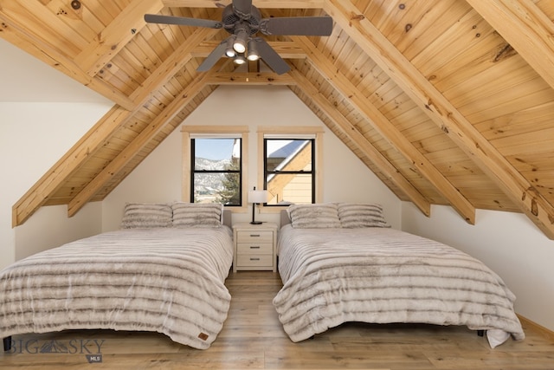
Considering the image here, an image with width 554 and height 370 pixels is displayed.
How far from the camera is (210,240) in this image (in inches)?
110

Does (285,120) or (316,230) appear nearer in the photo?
(316,230)

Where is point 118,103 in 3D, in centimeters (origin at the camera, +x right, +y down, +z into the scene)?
(-130, -66, 246)

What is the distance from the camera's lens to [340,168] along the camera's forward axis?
429cm

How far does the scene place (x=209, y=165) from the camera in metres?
4.36

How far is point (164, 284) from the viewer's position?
1938mm

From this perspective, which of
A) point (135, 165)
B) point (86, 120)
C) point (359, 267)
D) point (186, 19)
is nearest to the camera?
point (186, 19)

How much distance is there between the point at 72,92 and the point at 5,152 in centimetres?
88

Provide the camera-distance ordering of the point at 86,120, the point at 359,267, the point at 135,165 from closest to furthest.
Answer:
the point at 359,267 → the point at 86,120 → the point at 135,165

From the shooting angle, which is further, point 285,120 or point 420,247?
point 285,120

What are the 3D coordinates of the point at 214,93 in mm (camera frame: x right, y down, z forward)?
(-872, -1275, 4188)

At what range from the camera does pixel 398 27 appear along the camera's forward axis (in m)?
1.90

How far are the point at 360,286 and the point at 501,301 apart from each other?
95 centimetres

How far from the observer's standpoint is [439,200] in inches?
132

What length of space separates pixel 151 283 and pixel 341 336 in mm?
1347

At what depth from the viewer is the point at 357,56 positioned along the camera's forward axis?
96.6 inches

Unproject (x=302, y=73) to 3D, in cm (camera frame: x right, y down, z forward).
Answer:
(29, -128, 347)

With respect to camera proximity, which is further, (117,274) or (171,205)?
(171,205)

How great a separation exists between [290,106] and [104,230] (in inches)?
123

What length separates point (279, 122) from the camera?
166 inches

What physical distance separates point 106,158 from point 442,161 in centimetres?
344

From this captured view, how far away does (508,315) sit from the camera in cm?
200

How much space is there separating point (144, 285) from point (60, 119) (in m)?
1.73
